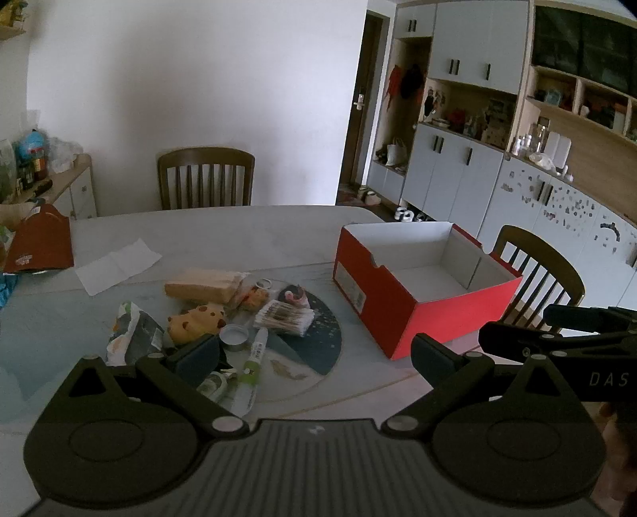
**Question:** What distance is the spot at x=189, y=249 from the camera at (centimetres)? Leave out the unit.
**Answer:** 57.0

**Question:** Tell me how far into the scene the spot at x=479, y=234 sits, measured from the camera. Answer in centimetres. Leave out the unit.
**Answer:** 207.6

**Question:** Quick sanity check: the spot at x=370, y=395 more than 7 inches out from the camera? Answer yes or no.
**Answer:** Yes.

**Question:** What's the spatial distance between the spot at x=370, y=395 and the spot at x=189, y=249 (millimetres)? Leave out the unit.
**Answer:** 442

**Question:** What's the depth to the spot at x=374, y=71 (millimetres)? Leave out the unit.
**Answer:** 2762

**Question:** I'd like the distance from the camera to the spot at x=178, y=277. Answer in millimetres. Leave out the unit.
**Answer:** 427

